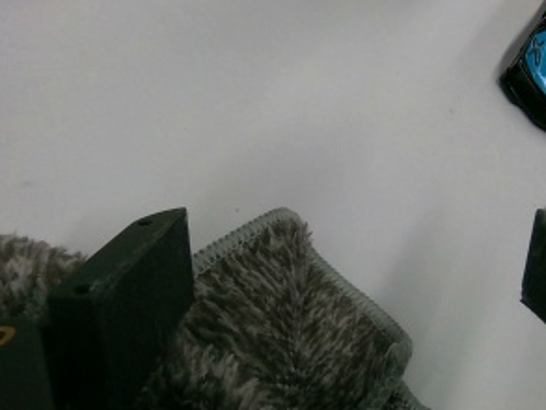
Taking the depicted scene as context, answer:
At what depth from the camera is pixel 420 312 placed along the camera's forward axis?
146 millimetres

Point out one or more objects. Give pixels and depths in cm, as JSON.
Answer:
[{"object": "cloth", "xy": [300, 321], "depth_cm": 12.1}]

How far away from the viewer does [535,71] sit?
0.579ft

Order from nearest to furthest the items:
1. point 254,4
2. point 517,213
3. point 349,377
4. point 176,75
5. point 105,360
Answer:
1. point 105,360
2. point 349,377
3. point 517,213
4. point 176,75
5. point 254,4

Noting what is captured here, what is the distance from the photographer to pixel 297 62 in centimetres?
20.1

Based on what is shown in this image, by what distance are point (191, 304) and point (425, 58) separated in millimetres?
174

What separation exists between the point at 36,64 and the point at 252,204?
122 mm

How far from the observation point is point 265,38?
0.680 ft

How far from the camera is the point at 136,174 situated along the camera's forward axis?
17.2 cm

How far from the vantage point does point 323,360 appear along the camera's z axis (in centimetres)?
12.6

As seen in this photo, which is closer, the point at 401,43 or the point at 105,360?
the point at 105,360

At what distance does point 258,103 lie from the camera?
189 millimetres

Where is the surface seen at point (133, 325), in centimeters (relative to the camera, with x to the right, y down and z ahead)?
(-2.6, 2.2, 7.9)

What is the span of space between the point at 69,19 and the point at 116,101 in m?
0.058

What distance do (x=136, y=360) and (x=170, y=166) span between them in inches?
4.15

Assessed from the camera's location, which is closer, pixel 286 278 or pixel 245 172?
pixel 286 278

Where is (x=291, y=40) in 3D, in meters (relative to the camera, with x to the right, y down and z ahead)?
(0.010, -0.085, 0.207)

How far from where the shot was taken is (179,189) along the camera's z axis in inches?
6.65
